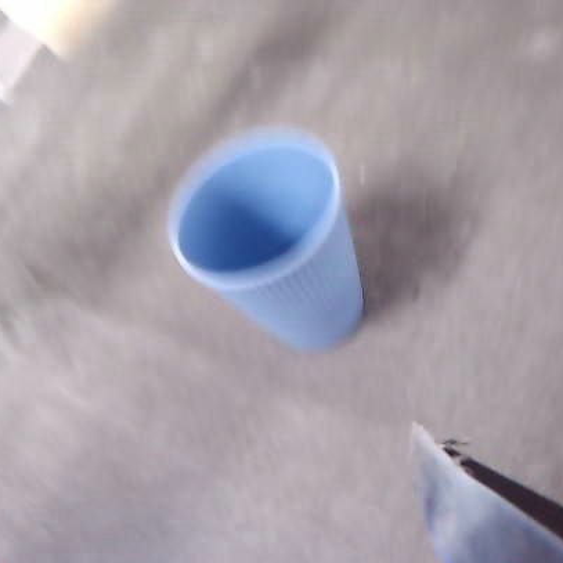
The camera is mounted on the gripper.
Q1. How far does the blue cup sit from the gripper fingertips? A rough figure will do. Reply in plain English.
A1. About 9 in from the blue cup.

